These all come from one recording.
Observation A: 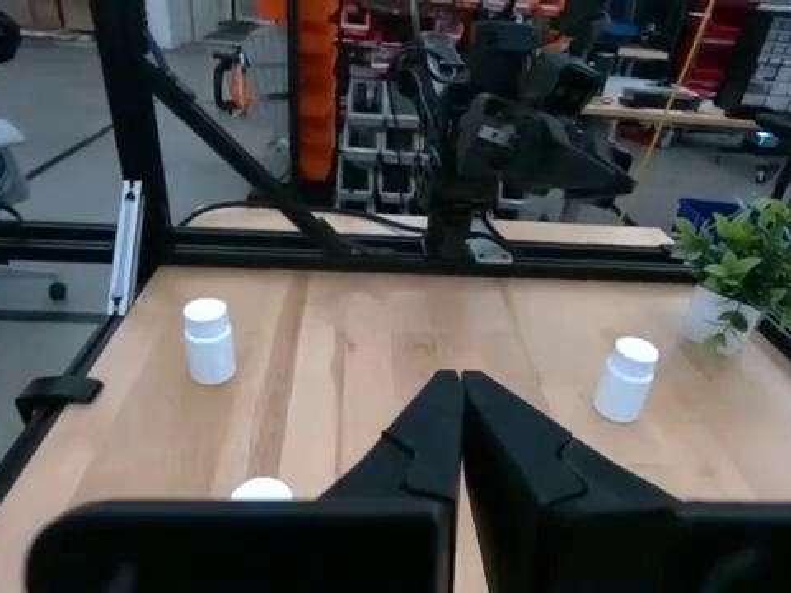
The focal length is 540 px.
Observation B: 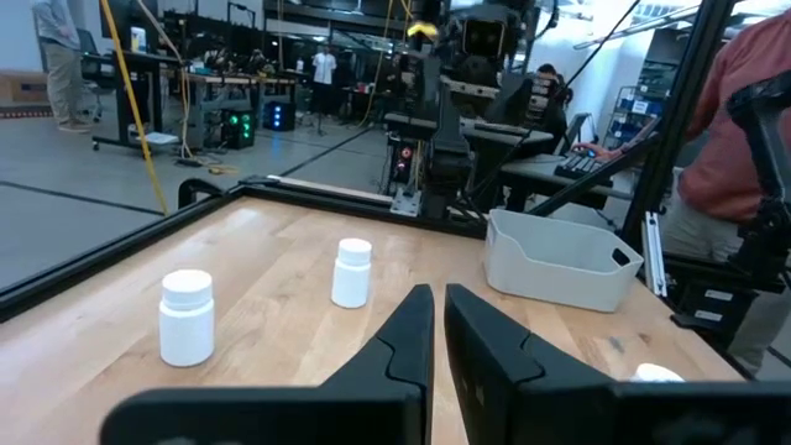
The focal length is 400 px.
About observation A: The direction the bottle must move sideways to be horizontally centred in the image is right.
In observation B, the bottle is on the left.
